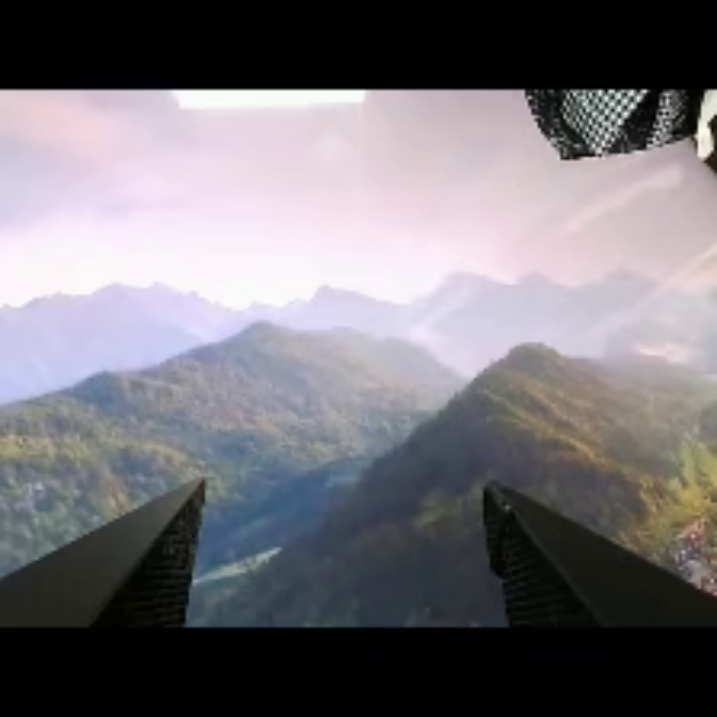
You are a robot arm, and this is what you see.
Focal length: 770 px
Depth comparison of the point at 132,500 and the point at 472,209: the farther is the point at 472,209.
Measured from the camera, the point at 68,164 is 64.5 centimetres away.
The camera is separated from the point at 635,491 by 69.5 centimetres.
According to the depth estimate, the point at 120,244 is 63.5 centimetres from the camera.
